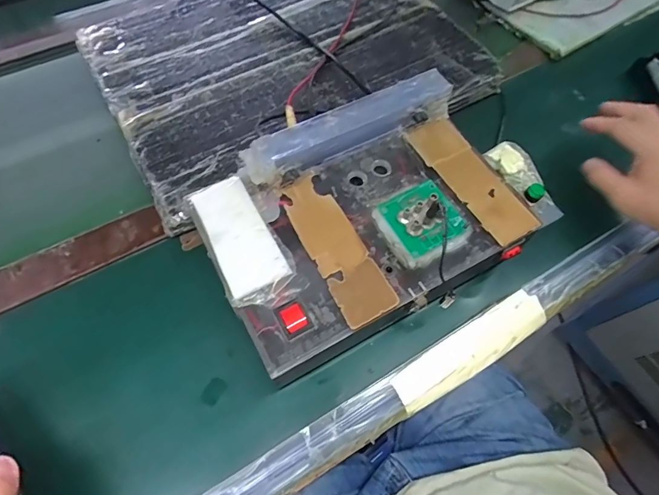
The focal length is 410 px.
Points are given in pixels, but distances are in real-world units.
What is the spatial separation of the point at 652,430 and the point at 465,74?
1.10 m

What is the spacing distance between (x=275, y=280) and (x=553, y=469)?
39.6 cm

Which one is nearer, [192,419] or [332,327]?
[332,327]

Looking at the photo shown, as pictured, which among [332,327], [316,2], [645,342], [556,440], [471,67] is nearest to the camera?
[332,327]

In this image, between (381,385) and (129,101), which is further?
(129,101)

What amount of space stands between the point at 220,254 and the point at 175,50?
1.175ft

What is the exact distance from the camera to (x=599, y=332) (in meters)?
1.06

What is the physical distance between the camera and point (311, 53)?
57.5cm

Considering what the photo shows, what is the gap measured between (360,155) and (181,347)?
28.0 centimetres

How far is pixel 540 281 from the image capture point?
1.450 ft

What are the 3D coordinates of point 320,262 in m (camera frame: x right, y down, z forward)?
(-0.009, 0.014, 0.383)

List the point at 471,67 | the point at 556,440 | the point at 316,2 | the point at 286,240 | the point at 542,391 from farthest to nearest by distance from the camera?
1. the point at 542,391
2. the point at 316,2
3. the point at 471,67
4. the point at 556,440
5. the point at 286,240

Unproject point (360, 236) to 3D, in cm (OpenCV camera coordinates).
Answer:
(3.0, -1.1, 39.8)

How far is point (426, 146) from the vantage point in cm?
45.1

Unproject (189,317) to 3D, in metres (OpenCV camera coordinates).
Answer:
(-0.151, 0.076, 0.446)

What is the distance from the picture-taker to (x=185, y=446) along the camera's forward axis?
408 millimetres

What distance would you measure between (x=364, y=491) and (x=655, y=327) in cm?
82.7

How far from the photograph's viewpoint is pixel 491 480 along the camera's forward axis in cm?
46.5

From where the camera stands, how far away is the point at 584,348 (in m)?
1.13

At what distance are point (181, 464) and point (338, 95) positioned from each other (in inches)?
18.20

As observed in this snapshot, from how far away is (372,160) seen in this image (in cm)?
43.8

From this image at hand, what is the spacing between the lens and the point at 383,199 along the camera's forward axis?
409mm

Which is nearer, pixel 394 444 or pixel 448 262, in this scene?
pixel 448 262
